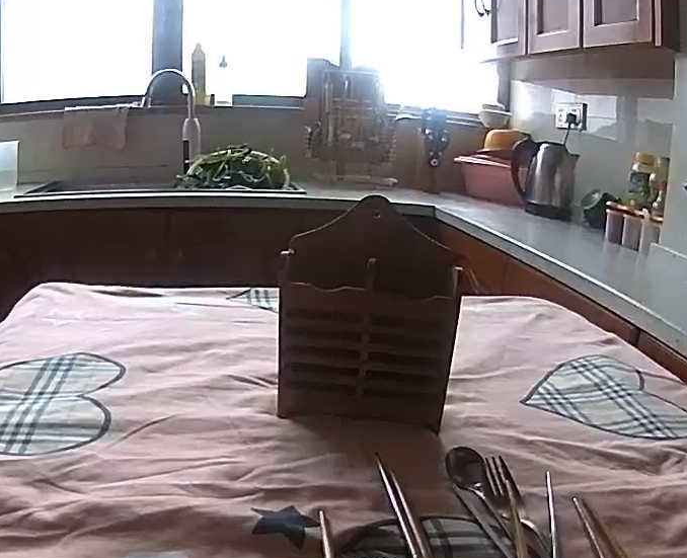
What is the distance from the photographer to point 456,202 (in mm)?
1892

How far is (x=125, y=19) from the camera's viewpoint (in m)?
2.143

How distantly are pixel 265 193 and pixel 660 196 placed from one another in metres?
1.015

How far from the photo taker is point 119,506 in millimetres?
352

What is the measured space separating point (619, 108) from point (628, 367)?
1.290 m

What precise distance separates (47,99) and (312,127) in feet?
3.352

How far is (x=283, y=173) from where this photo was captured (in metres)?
1.850

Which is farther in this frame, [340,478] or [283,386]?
[283,386]

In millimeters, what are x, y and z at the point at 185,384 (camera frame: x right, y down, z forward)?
(-144, 96, 556)

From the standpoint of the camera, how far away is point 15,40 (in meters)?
2.062

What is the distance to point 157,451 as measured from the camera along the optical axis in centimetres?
43.5

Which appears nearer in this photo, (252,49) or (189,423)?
(189,423)

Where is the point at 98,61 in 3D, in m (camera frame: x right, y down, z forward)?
(-0.879, -0.862, 2.156)

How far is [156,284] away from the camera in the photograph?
1630 millimetres

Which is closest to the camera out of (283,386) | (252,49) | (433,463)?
(433,463)

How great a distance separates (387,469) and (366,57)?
2149 mm

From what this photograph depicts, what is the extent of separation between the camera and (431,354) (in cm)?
50.5

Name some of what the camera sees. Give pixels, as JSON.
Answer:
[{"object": "sink", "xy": [106, 185]}]
